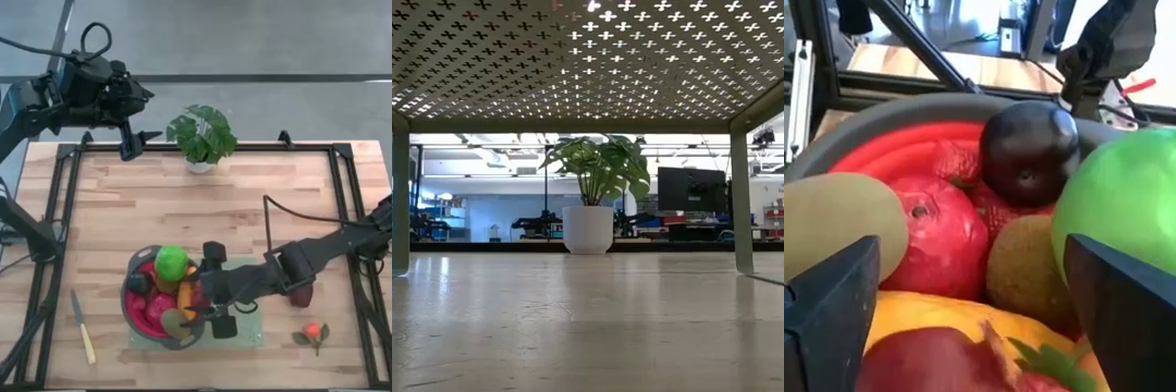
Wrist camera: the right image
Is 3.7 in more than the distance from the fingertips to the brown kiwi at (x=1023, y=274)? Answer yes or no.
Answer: Yes.
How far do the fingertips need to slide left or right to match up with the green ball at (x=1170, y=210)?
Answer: Roughly 2.3 in to the right for the green ball at (x=1170, y=210).
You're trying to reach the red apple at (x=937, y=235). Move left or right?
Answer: For the red apple at (x=937, y=235), it's left.
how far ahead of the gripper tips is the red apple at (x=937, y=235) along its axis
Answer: I'd say 2.6 in.
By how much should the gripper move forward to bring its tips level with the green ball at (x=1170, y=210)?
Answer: About 0.5 in along the axis.
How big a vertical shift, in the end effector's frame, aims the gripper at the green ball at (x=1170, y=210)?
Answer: 0.3 in up in the wrist view.
